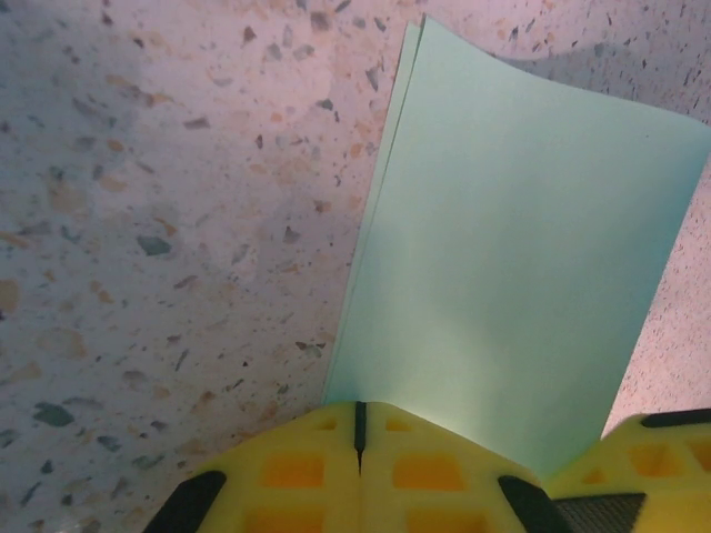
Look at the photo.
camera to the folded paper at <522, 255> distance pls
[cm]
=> 11.0 centimetres.
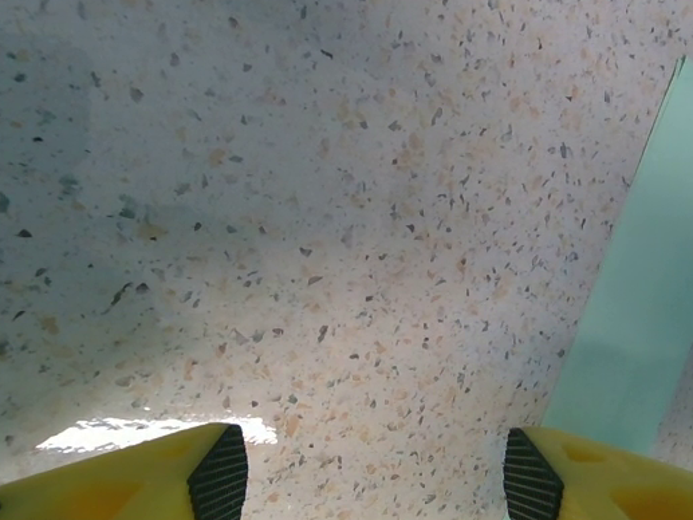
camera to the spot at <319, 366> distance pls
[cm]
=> 13.2 centimetres.
